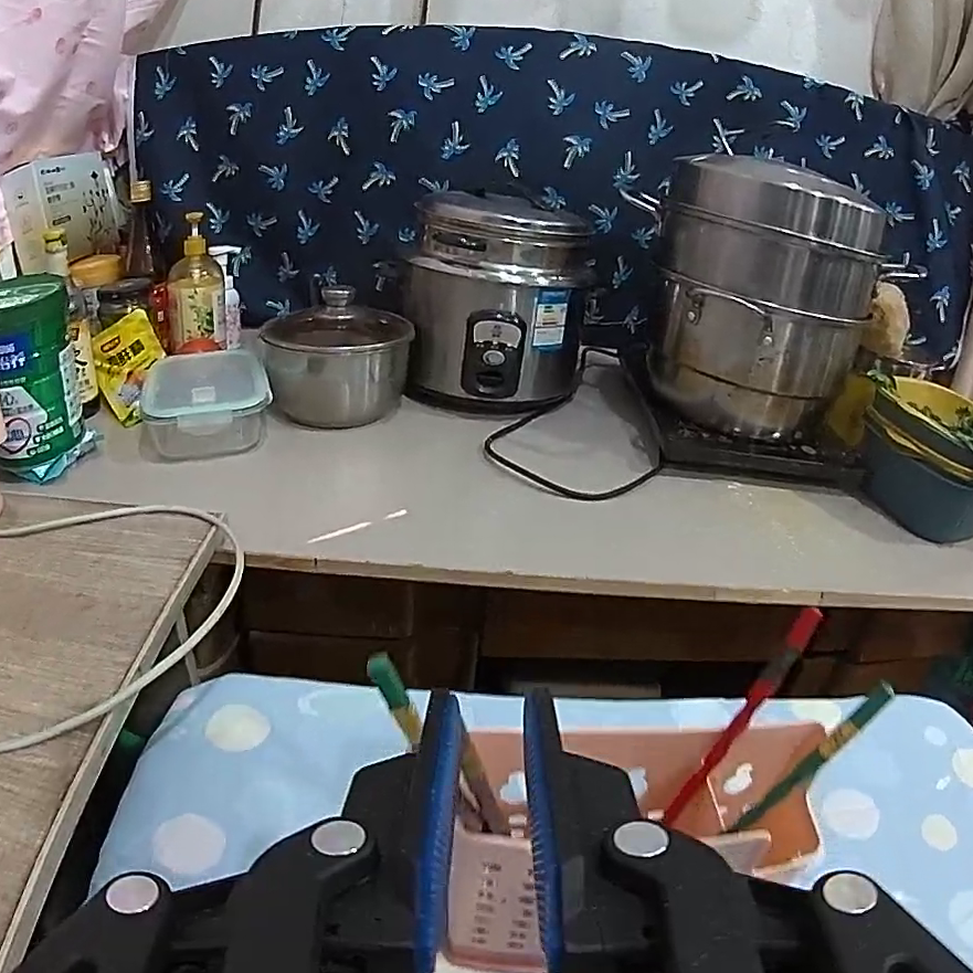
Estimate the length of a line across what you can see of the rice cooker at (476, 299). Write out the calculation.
True span ≈ 22.9 cm
Edge pixels: (402, 288), (583, 316)
Span in the image = sqrt((583 - 402)^2 + (316 - 288)^2) = 183 px
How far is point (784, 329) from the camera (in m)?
0.676
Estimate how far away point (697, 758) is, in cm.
31.0
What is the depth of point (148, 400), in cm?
66.8
